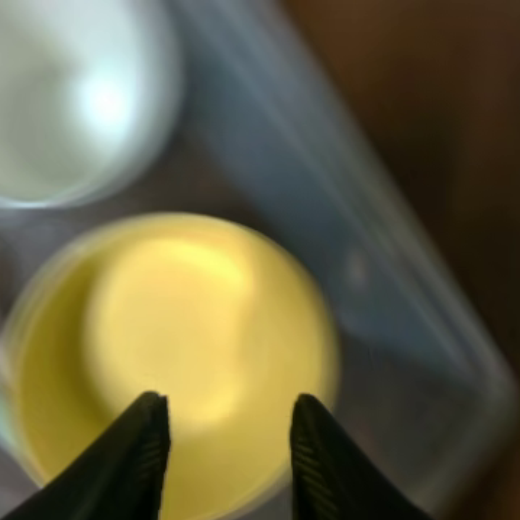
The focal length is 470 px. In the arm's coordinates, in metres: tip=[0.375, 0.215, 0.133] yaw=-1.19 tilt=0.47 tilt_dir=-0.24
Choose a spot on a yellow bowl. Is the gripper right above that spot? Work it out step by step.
Yellow bowl: pixel (133, 332)
Where the gripper would land: (148, 321)
Gap right in the image ≈ -0.006 m
Gap up in the image ≈ -0.004 m
Image right, in the arm's axes = (cos(yaw), sin(yaw)) = (cos(-1.19), sin(-1.19)) = (0.372, -0.928)
Image up, in the arm's axes = (-sin(yaw), cos(yaw)) = (0.928, 0.372)
Move = gap right × image right + gap up × image up = -0.006 × (0.372, -0.928) + (-0.004) × (0.928, 0.372) = (-0.006, 0.004) m
New position = tip + move = (0.375, 0.215) + (-0.006, 0.004) = (0.369, 0.219) m
Distance to move = √((-0.006)² + 0.004²) = 0.007 m
Lined up (within 0.02 m)? 0.007 < 0.02, so yes
